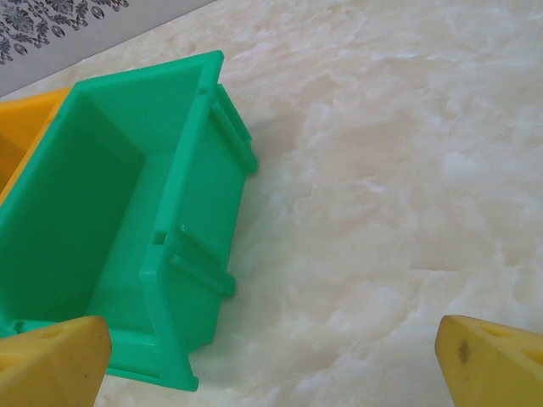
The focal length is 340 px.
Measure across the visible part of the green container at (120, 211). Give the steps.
Actual size ~ 13.2 cm
Edges: (13, 186), (234, 226)
Size in pixels = sqrt((234 - 13)**2 + (226 - 186)**2) = 225 px
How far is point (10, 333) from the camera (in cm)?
18.2
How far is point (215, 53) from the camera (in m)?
0.199
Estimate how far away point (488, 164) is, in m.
0.192
